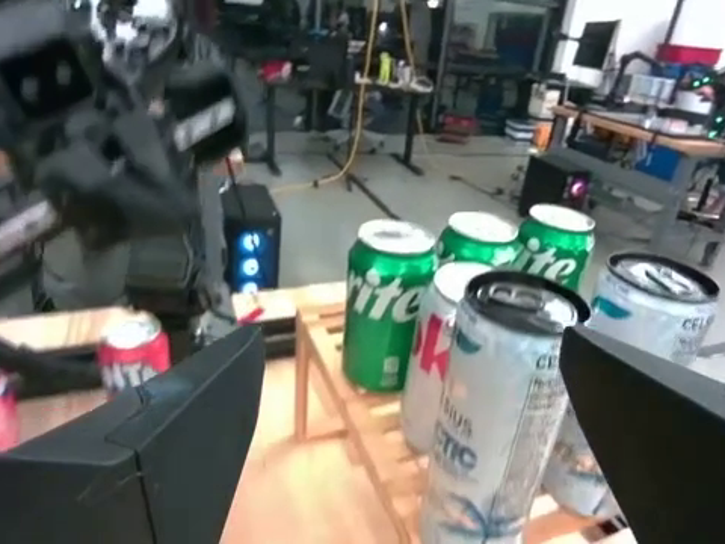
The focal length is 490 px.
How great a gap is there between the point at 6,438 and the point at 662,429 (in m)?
0.527

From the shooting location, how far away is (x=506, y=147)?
5407mm

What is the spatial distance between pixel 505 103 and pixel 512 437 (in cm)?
560.3

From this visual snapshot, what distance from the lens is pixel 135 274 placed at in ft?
1.804

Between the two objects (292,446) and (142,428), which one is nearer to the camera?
(142,428)

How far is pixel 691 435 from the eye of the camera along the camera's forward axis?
0.224 feet

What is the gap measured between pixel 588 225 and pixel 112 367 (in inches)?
18.13

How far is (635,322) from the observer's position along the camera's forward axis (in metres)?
0.234

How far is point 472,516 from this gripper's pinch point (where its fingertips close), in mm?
166

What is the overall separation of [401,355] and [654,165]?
3.529 m

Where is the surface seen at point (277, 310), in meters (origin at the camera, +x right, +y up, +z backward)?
(-0.135, -0.061, -0.787)

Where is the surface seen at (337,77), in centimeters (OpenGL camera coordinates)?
(-18.8, 148.8, -375.3)

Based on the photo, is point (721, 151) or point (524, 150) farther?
point (524, 150)

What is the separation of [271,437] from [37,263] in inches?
13.57

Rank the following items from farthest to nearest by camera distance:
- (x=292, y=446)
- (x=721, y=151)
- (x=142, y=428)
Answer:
(x=721, y=151)
(x=292, y=446)
(x=142, y=428)

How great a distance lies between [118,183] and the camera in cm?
25.3

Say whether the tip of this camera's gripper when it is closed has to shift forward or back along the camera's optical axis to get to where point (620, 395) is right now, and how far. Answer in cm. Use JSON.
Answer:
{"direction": "back", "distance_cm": 2.4}

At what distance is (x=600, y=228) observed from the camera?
3.538 metres

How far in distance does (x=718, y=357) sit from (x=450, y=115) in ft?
12.059

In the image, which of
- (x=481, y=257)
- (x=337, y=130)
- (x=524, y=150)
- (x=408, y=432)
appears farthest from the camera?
(x=524, y=150)

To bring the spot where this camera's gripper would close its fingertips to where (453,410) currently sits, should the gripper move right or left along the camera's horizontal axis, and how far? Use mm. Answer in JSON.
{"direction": "right", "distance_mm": 27}

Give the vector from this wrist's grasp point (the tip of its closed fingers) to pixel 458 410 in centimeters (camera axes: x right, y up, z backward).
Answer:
(2.9, -4.4, -11.1)

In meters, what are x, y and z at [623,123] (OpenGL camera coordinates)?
(1.664, 0.949, -3.050)

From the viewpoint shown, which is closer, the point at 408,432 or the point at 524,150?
the point at 408,432

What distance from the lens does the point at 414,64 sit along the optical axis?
4.313m

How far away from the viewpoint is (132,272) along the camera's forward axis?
0.553 metres

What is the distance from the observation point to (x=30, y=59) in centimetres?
24.0
